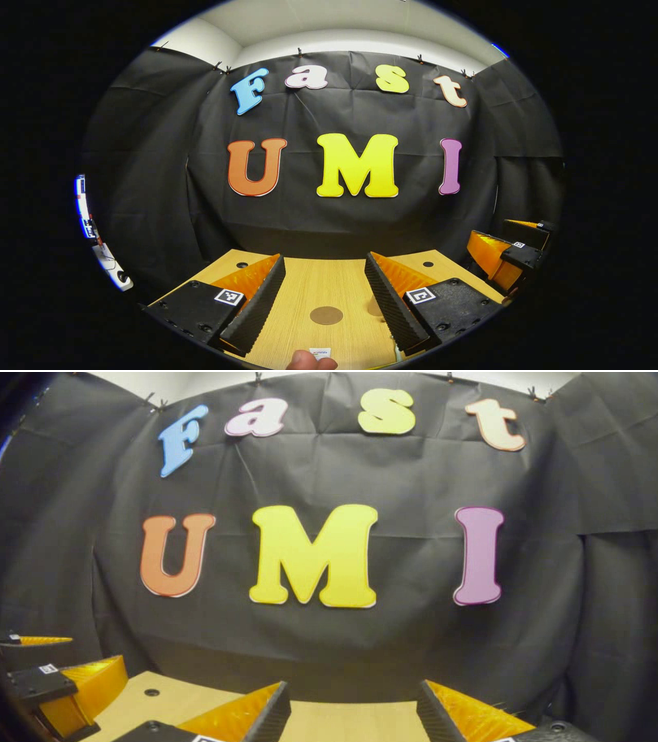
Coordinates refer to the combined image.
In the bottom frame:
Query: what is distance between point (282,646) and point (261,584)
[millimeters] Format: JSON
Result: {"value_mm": 204}
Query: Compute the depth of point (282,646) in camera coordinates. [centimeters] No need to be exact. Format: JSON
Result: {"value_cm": 67}
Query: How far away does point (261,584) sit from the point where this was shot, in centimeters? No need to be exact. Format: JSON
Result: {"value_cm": 71}
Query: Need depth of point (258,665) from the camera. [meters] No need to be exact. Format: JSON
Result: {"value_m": 0.67}
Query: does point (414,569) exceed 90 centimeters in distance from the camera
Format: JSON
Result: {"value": false}
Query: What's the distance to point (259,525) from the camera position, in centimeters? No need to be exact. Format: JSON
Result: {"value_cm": 74}
